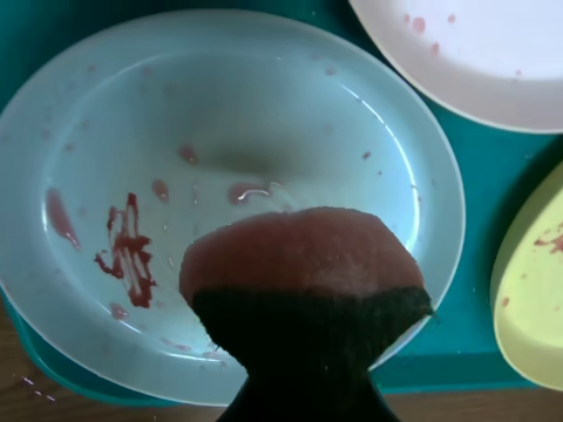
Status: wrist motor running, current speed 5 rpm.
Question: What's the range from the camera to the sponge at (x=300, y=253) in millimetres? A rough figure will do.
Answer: 69 mm.

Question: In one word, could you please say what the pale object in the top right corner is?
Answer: Plate

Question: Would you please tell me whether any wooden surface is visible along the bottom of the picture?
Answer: Yes, it is.

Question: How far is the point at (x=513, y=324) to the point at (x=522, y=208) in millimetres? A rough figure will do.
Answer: 76 mm.

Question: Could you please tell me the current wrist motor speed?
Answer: The current wrist motor speed is 5 rpm.

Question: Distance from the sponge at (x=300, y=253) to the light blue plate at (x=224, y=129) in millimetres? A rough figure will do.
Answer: 89 mm.

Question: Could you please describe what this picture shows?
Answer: A sponge with a pinkish top and a dark green underside is held over a red-stained light blue plate on a teal tray, with a pale pink plate and a yellow dish partly in view on the right.

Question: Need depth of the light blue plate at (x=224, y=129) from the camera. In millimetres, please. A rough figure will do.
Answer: 145 mm.

